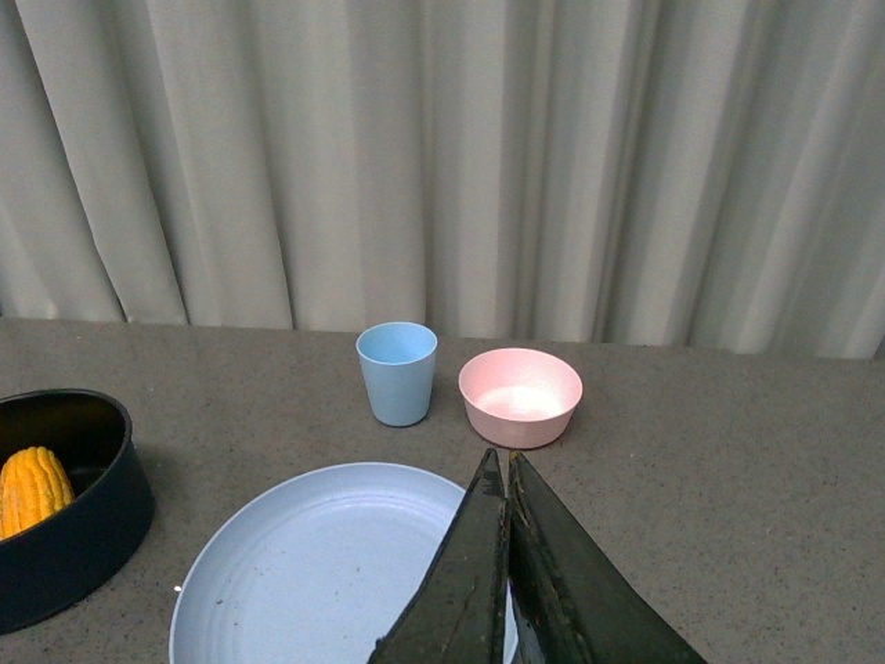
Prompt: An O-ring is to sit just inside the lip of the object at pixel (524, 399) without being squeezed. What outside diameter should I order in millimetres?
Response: 118 mm.

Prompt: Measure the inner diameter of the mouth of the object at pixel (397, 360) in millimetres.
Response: 74 mm.

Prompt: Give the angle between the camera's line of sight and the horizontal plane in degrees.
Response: 30 deg.

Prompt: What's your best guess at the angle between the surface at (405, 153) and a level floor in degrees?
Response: 90 deg.

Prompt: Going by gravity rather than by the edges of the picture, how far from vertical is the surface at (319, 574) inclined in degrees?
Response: 89 deg.

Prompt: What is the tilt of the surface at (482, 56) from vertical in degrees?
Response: 2 deg.

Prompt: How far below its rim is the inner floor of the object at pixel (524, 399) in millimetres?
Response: 42 mm.

